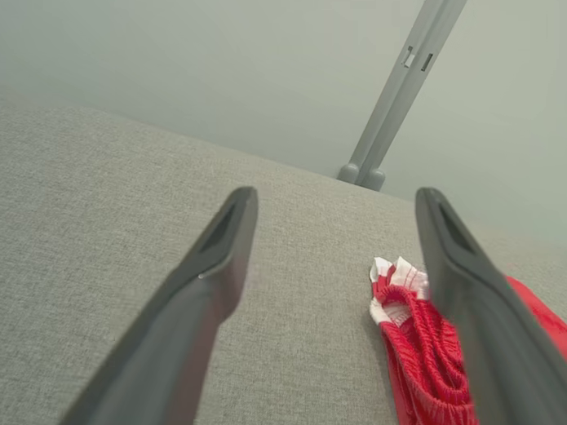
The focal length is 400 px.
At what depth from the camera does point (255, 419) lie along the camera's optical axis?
216mm

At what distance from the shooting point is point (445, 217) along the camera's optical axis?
0.10 metres

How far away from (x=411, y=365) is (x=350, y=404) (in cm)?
4.4

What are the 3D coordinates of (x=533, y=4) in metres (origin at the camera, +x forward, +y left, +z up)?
(0.620, -0.437, 0.363)

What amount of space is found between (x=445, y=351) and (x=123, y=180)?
0.880 feet

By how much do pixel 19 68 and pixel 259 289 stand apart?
61.0 cm

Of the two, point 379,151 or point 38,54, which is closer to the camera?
point 38,54

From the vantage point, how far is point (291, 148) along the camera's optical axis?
755 mm

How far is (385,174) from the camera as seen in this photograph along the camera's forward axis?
31.63 inches

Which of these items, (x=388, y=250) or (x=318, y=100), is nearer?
(x=388, y=250)

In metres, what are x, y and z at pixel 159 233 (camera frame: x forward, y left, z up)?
(0.294, 0.087, -0.015)

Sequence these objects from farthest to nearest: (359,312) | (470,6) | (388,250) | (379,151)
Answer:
(379,151)
(470,6)
(388,250)
(359,312)

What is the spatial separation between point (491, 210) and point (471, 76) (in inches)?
13.10

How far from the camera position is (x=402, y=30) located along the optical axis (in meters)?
0.64

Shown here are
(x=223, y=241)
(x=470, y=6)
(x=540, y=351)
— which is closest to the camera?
(x=540, y=351)

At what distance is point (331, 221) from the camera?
0.38 m

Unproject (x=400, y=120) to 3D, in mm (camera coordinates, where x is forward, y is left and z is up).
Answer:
(733, -224, 176)

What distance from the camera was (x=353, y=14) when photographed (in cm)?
62.0

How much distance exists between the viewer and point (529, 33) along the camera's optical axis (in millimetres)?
648

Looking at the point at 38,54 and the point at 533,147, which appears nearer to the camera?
the point at 38,54

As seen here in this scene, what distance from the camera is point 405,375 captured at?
244mm

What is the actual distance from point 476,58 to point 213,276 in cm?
75.5

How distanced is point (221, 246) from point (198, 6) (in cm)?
61.8
